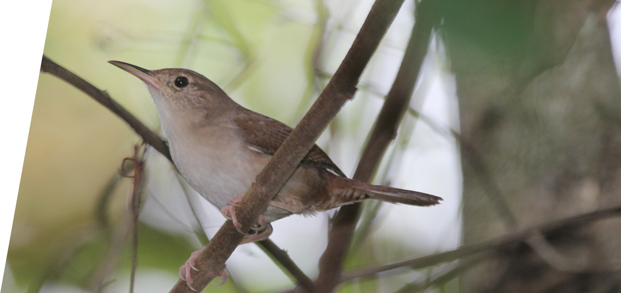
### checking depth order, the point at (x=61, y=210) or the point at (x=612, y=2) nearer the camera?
the point at (x=612, y=2)

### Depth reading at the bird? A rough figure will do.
0.21 metres

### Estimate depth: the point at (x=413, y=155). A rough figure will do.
0.21 metres

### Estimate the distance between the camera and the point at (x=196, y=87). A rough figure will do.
0.23 metres

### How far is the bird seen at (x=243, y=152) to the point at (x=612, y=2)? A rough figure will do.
0.12 metres

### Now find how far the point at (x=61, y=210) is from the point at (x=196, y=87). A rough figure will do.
0.07 metres

